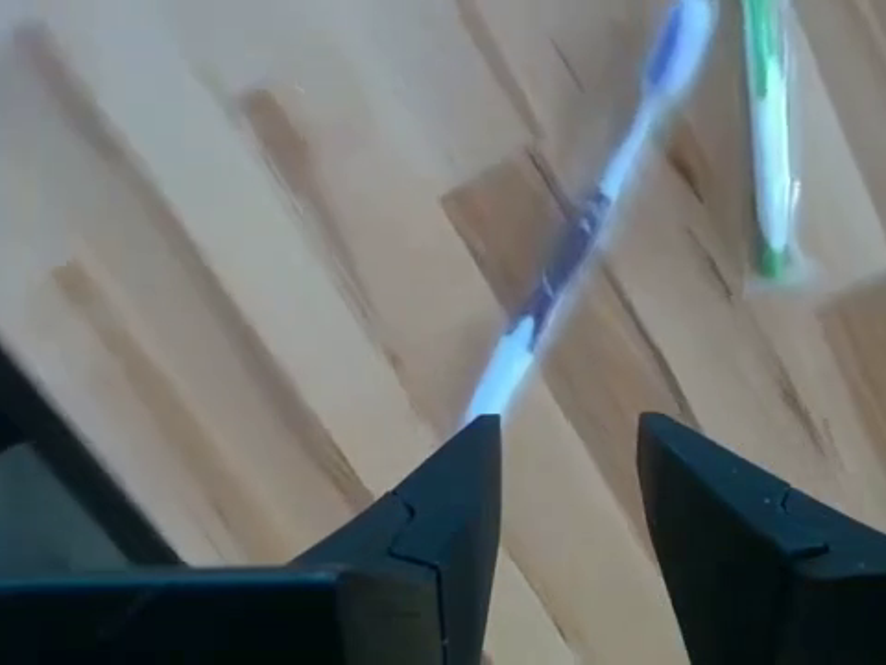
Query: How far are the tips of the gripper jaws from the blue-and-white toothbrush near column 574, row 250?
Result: 4.7 in.
